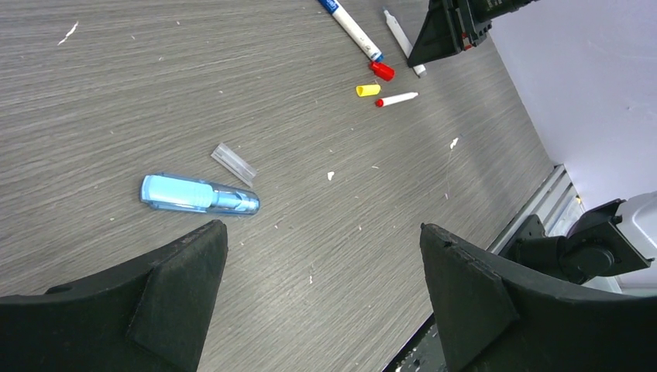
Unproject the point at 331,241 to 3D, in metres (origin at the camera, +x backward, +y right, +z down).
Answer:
(-0.326, 0.004, 0.052)

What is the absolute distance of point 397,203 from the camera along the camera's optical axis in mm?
388

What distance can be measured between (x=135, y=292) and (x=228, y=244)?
198mm

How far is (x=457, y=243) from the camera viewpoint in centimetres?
10.9

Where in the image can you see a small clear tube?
(235, 163)

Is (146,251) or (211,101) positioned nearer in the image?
(146,251)

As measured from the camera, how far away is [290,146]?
1.074 ft

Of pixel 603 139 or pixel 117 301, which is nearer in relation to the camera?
pixel 117 301

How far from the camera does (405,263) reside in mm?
373

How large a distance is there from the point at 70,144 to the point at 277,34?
22.1cm

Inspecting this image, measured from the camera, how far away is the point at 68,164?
224 millimetres

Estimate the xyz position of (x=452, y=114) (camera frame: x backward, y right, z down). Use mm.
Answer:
(-500, 185, -111)

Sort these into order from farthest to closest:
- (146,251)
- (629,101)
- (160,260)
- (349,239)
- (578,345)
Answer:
(629,101)
(349,239)
(146,251)
(160,260)
(578,345)

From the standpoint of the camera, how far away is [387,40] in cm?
45.8

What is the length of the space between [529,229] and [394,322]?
31.6 cm

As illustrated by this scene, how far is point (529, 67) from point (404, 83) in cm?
35.4

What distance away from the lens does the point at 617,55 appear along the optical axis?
551 mm

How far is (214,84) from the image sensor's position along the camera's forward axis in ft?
0.98
